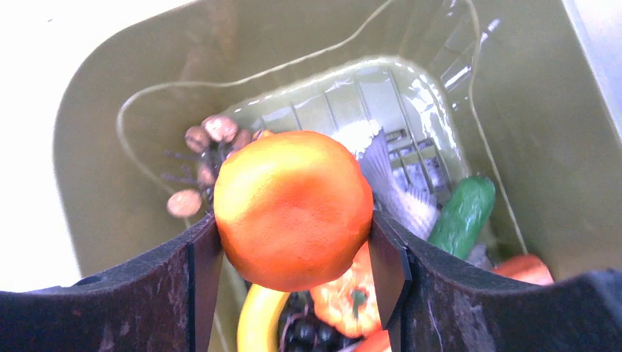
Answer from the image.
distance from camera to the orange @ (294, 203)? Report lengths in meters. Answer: 0.120
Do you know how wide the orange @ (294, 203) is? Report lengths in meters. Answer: 0.062
